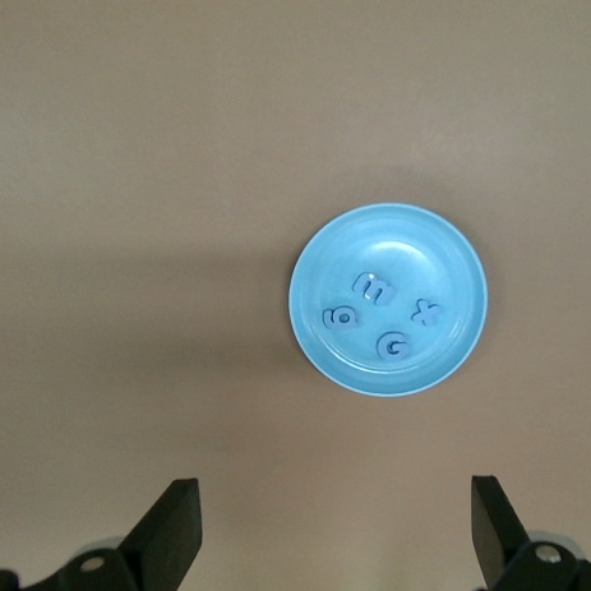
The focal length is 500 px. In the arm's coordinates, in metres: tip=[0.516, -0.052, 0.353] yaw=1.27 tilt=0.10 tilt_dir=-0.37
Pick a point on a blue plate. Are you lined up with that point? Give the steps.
Blue plate: at (388, 290)
Spot straight below the gripper: (356, 292)
Offset right in the image ≈ 0.034 m
Offset up in the image ≈ 0.002 m
Image right, in the arm's axes = (cos(yaw), sin(yaw)) = (cos(1.27), sin(1.27)) = (0.296, 0.955)
Image up, in the arm's axes = (-sin(yaw), cos(yaw)) = (-0.955, 0.296)
Move = offset right · image right + offset up · image up = 0.034 · (0.296, 0.955) + 0.002 · (-0.955, 0.296) = (0.008, 0.033) m
Target = tip + move = (0.516, -0.052) + (0.008, 0.033) = (0.524, -0.019) m
Length of the move = √(0.008² + 0.033²) = 0.034 m
Lined up (within 0.02 m)? 0.034 ≥ 0.02, so no
